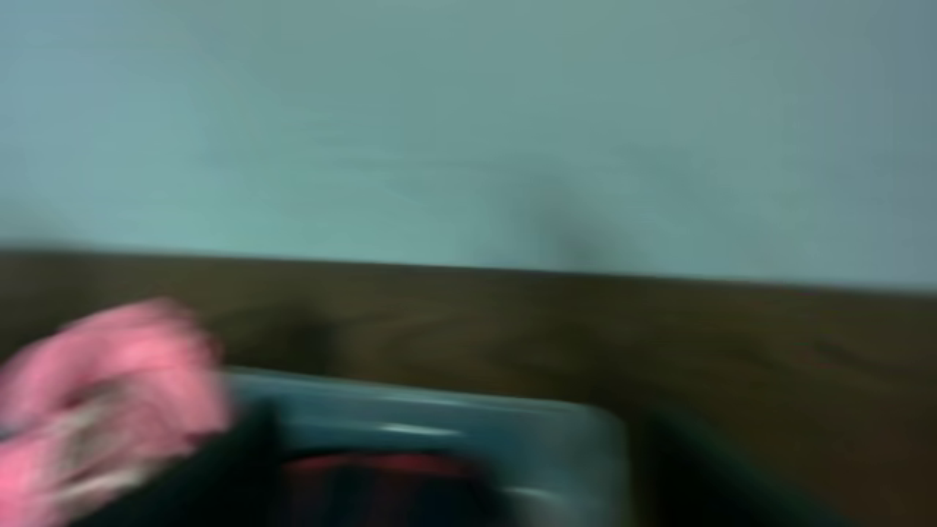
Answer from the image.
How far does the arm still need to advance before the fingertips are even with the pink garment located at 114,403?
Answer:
0.142 m
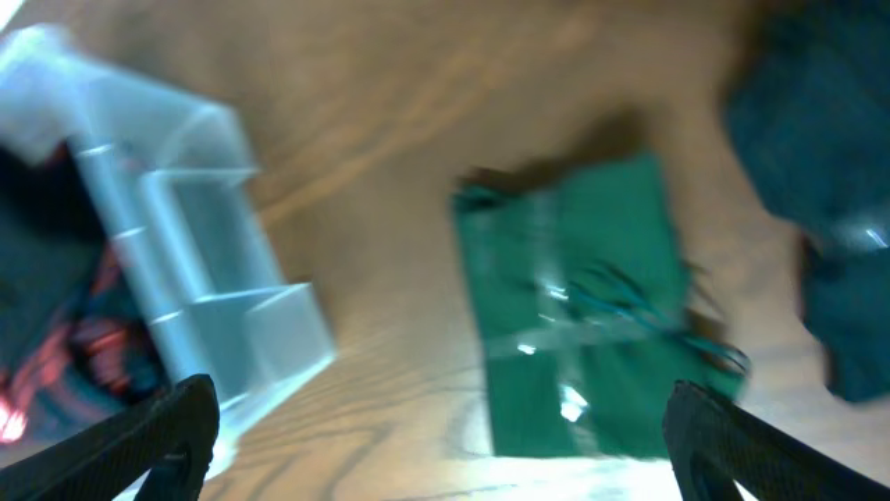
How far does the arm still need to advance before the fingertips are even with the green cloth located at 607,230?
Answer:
0.151 m
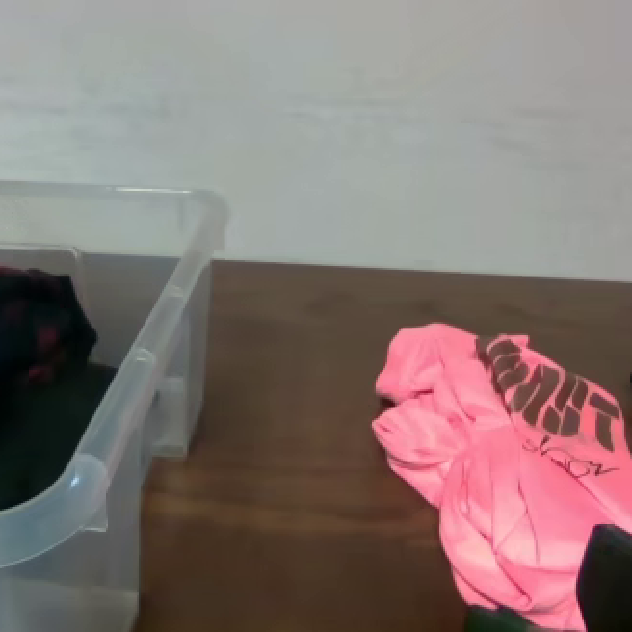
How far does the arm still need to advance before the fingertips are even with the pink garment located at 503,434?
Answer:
0.210 m
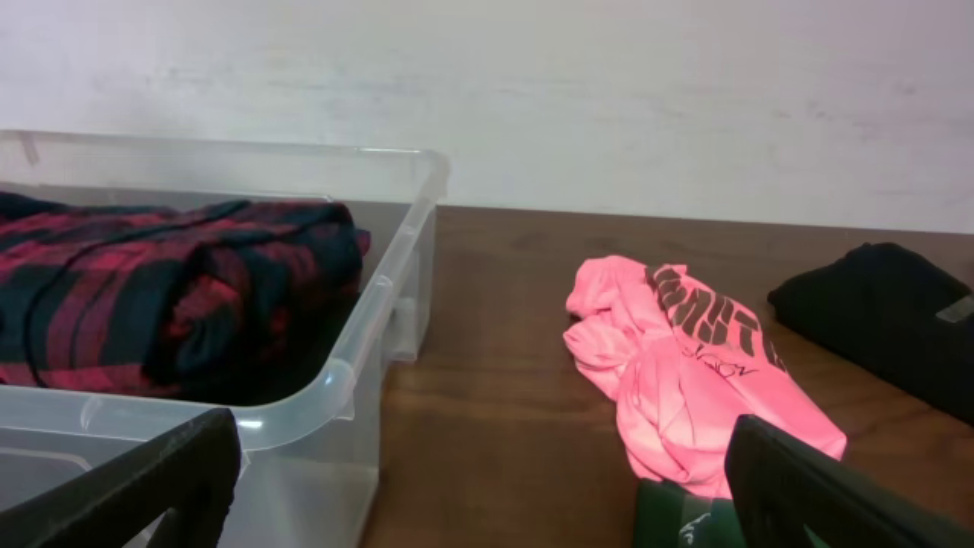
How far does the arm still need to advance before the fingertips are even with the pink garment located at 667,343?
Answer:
0.210 m
